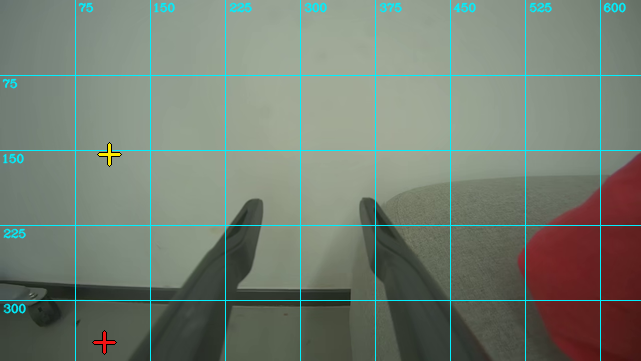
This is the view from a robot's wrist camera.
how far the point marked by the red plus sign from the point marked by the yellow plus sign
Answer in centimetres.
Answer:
38.2 centimetres
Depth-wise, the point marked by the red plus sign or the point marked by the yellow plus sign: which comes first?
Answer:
the point marked by the yellow plus sign
